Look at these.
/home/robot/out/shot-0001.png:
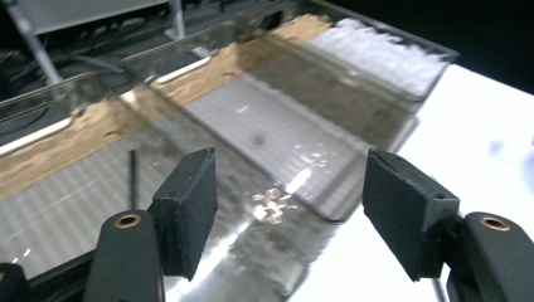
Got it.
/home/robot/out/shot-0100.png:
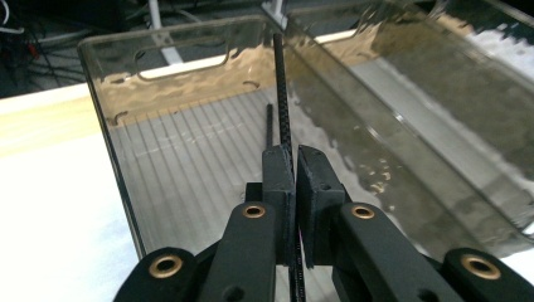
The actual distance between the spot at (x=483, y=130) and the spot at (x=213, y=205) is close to 11.5 in.
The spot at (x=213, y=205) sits 8.4 in from the camera.
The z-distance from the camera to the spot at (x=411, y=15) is 12.4 in.
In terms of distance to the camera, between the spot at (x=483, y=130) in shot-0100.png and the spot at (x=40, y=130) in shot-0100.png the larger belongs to the spot at (x=483, y=130) in shot-0100.png.
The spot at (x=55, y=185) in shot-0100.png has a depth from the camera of 8.1 in.
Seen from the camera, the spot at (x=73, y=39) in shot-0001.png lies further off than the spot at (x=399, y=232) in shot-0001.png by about 59.2 in.
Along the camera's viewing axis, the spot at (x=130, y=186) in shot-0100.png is 8.3 in out.
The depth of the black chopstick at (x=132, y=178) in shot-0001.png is 10.5 in.
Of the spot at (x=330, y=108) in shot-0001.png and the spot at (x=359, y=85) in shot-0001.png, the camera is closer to the spot at (x=359, y=85) in shot-0001.png.
